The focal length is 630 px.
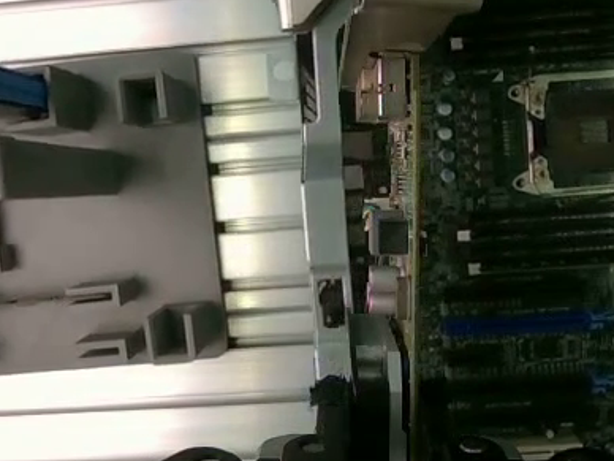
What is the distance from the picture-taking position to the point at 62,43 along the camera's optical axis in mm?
432

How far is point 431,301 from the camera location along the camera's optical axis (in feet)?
1.294

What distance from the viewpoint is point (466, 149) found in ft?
1.255

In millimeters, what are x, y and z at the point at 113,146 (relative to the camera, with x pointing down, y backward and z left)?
(-57, -427, 130)

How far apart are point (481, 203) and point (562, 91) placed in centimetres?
8.5

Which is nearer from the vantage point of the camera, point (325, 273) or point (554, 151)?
point (325, 273)

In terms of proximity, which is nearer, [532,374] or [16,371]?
[532,374]

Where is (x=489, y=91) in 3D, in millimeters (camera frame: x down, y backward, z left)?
(-86, -377, -113)

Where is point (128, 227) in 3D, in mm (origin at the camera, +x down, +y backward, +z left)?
(-2, -430, 120)

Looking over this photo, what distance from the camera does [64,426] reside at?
0.456 meters

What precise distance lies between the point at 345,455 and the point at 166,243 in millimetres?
338

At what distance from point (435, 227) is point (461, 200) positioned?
0.076ft

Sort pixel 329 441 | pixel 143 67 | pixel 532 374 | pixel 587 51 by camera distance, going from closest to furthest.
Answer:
pixel 329 441 < pixel 587 51 < pixel 532 374 < pixel 143 67

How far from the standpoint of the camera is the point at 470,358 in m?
0.395

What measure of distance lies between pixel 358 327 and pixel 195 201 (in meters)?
0.283

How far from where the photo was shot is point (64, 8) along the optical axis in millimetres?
429

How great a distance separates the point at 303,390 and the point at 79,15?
0.297 m

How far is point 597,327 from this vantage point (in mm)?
377

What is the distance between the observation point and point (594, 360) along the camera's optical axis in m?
0.385

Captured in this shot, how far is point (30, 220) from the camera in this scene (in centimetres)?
43.8

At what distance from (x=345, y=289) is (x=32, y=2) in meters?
0.326

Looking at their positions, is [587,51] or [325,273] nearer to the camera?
[325,273]

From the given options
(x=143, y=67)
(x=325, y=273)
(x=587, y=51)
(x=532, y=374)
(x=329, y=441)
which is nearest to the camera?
(x=329, y=441)
